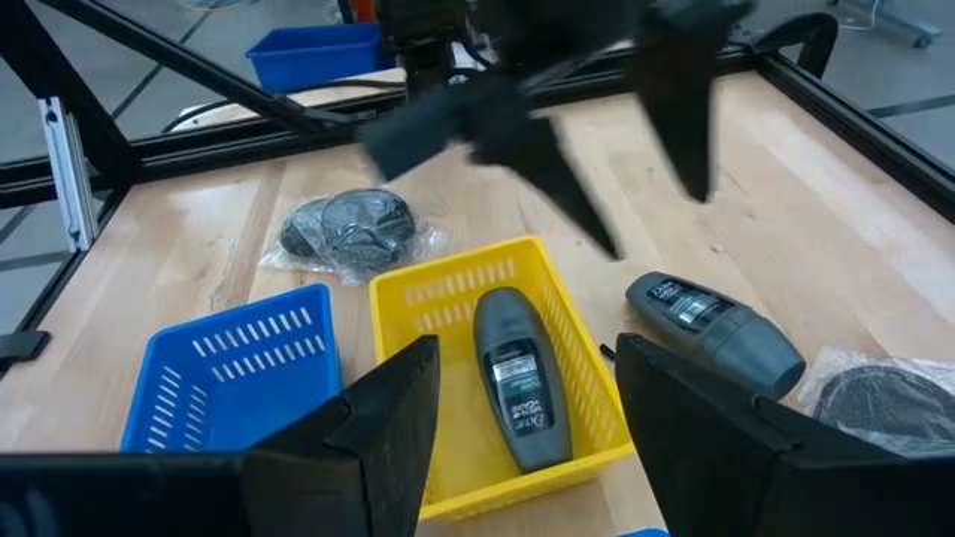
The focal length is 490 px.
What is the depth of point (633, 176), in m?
0.437
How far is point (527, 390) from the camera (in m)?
0.264
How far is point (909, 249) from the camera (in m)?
0.338
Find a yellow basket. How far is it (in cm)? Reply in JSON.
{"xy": [426, 296], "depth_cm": 32.0}
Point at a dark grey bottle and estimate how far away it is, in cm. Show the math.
Pixel: (512, 342)
Endpoints: (485, 388), (557, 367)
Apparent span = √((557 − 485)² + (388 − 367)²) = 75 px
Physical span ≈ 4.2 cm
Distance from the camera = focal length × physical span ÷ apparent span = 490 × 4.2 ÷ 75 = 27.4 cm
